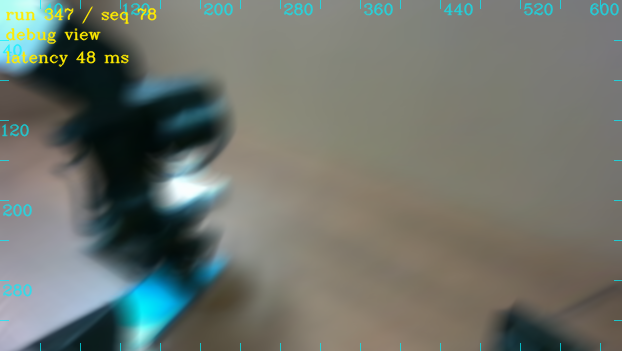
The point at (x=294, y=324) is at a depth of 40.7 cm.
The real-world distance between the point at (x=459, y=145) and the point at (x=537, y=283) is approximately 22.4 cm.
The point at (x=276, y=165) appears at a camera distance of 69.9 cm.
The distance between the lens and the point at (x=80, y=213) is 54.8 cm.
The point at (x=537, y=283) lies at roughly 47.8 cm from the camera.
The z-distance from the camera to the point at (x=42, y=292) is 42.5 cm.
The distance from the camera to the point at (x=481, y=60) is 52.8 cm.
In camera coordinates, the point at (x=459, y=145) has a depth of 59.3 cm.
